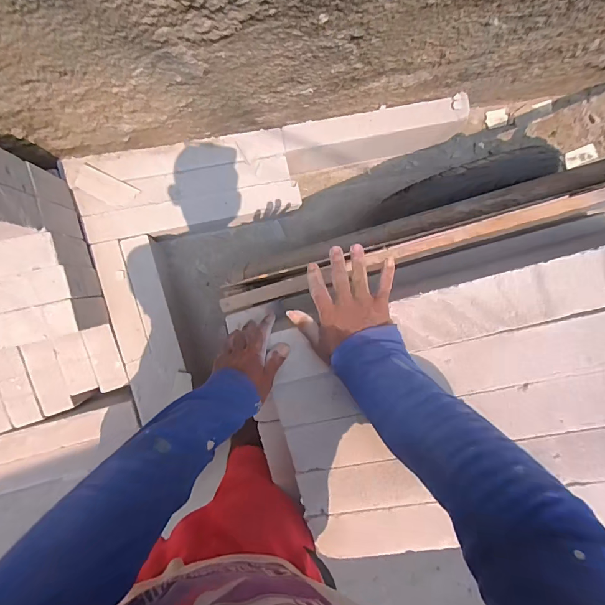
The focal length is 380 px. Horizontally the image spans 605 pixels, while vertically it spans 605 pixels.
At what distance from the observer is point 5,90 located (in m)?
0.594

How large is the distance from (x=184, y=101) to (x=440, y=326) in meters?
0.677

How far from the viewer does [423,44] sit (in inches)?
30.08

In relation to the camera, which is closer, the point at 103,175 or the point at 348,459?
the point at 348,459

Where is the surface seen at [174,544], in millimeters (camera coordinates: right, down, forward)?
(-187, 355, 551)

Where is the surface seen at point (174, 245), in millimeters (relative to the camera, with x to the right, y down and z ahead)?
(-390, -173, 1146)

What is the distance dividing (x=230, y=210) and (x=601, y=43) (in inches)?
40.53

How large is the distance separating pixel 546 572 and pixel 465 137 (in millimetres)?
1357

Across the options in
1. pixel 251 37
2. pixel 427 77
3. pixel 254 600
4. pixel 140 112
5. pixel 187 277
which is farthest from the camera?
pixel 187 277

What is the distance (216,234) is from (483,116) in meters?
0.990

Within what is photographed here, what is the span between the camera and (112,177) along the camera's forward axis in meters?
0.974

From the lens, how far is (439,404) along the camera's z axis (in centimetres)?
40.3

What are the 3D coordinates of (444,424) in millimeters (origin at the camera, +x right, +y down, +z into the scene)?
(145, 125, 385)

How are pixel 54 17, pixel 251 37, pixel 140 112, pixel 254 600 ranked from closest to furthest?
pixel 254 600 → pixel 54 17 → pixel 251 37 → pixel 140 112

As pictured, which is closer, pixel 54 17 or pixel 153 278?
pixel 54 17

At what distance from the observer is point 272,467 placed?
26.10 inches

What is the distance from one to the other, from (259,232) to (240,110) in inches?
16.72

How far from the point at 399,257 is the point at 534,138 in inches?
44.04

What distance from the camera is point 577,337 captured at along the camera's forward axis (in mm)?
473

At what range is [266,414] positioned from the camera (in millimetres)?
668

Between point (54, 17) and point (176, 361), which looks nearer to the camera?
point (54, 17)

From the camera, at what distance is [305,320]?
50.5 centimetres

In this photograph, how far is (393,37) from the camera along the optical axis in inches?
28.04
